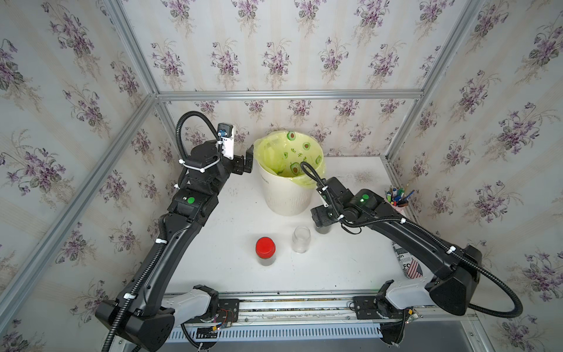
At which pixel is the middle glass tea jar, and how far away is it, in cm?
(300, 242), 89.5 cm
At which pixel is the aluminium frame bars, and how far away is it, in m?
(53, 246), 0.503 m
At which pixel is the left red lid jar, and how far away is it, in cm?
(265, 247), 77.2 cm
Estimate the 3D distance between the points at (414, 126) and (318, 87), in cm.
52.9
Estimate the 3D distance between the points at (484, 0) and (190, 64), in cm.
107.0
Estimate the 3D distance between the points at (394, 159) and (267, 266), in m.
0.945
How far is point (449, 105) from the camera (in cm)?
86.2
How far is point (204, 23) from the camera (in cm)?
78.5
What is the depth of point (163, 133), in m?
1.063
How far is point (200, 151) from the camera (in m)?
0.466
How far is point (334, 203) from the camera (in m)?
0.570
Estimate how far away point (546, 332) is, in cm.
56.0
